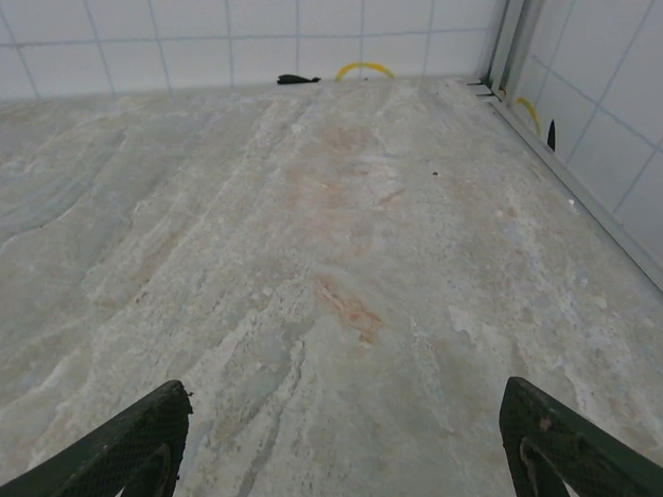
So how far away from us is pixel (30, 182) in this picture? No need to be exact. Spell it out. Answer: twelve inches
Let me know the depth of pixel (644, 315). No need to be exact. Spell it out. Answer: nine inches
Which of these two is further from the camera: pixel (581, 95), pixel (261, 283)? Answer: pixel (581, 95)
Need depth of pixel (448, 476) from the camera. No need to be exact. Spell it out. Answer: seven inches
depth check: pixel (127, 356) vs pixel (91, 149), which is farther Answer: pixel (91, 149)
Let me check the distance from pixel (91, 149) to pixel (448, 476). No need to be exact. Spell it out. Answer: fourteen inches
